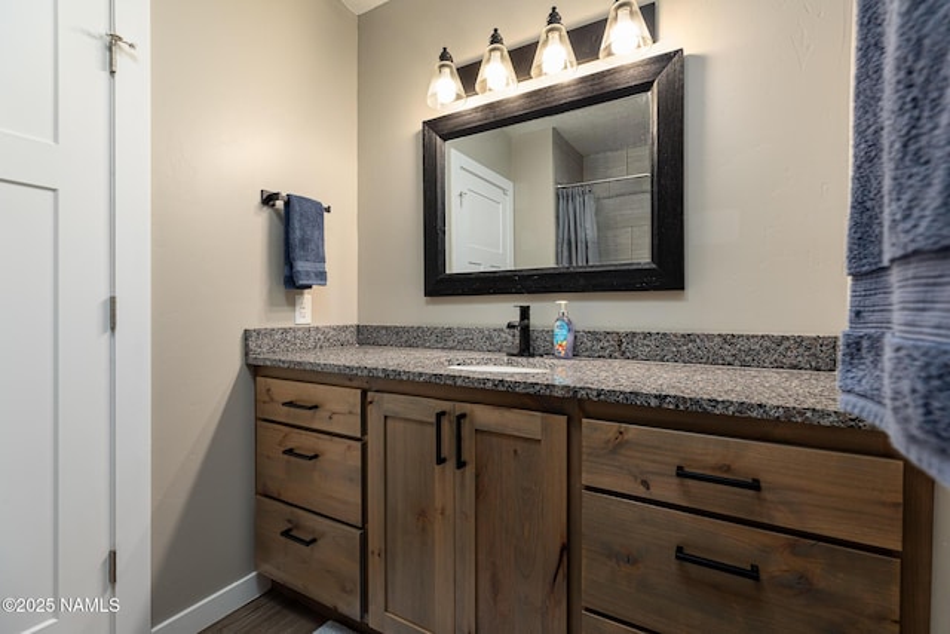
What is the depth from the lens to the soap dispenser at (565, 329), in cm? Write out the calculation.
Edges: (563, 300), (563, 358)
Actual size across the line of sight ≈ 19.6 cm
Size in pixels = 358 − 300 = 58 px
Focal length ≈ 440 px
Distance = focal length × actual size ÷ size in pixels = 440 × 19.6 ÷ 58 = 148.7 cm
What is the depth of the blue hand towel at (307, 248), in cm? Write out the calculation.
Edges: (304, 196), (306, 289)
Actual size across the line of sight ≈ 35.5 cm
Size in pixels = √((306 − 304)² + (289 − 196)²) = 93 px
Distance = focal length × actual size ÷ size in pixels = 440 × 35.5 ÷ 93 = 168.0 cm
